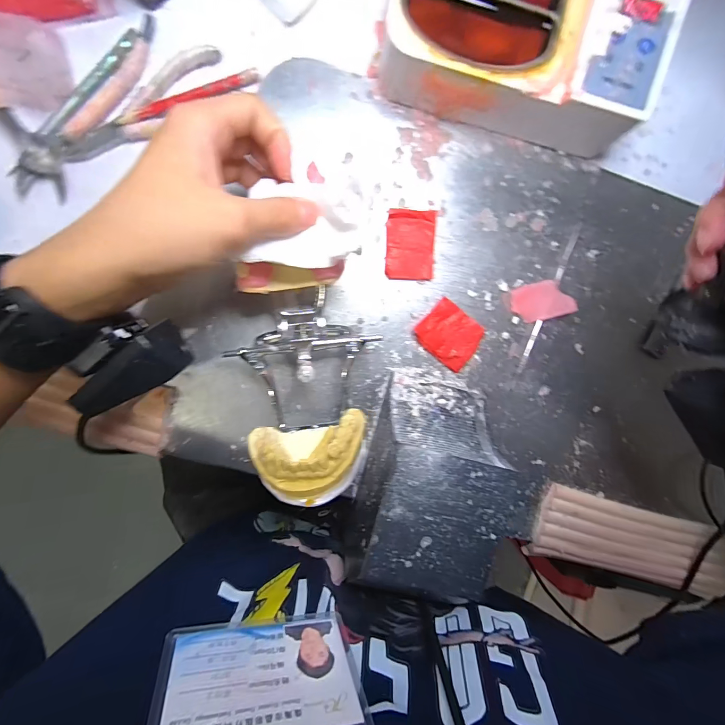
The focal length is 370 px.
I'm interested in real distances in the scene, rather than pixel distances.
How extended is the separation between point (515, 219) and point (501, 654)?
1.027ft

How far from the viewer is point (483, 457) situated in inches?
10.45

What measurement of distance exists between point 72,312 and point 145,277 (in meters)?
0.037

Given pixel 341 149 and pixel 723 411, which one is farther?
pixel 341 149

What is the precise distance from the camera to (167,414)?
0.955 ft

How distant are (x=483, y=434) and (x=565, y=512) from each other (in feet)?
0.393

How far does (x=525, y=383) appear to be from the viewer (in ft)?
1.052

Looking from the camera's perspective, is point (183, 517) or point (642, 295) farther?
point (183, 517)

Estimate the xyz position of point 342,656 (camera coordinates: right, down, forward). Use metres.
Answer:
(-0.012, 0.173, 0.219)

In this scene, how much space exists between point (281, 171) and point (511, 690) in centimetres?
32.2

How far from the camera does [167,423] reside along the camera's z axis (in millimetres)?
293

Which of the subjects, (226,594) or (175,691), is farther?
(226,594)

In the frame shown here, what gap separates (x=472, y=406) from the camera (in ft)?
1.016

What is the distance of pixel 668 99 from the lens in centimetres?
32.7

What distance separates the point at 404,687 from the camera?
0.228 metres

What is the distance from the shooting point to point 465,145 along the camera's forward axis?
29.9cm

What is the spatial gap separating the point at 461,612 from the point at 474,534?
3.32 inches

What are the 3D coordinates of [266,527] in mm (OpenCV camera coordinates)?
(-105, 180, 405)

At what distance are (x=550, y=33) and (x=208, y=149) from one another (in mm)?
245

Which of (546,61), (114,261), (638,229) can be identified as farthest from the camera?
(638,229)

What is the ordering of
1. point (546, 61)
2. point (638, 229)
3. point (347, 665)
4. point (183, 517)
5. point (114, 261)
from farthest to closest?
point (183, 517) > point (638, 229) > point (546, 61) > point (347, 665) > point (114, 261)

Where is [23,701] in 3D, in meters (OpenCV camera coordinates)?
(-0.148, 0.148, 0.162)

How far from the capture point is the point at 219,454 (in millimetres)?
301
